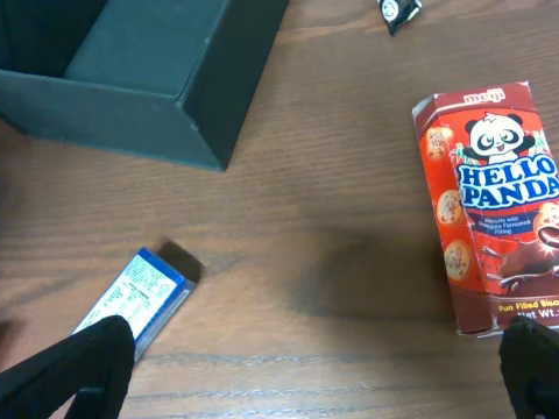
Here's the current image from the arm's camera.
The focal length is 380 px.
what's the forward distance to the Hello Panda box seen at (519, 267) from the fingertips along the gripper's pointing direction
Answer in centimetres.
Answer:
8.9 centimetres ahead.
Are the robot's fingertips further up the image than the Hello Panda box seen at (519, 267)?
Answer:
No.
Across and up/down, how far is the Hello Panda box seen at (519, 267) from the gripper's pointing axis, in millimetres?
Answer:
You'd move 102 millimetres to the right and 35 millimetres down.
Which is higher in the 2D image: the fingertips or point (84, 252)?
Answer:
In the 2D image, point (84, 252) appears higher than the fingertips.
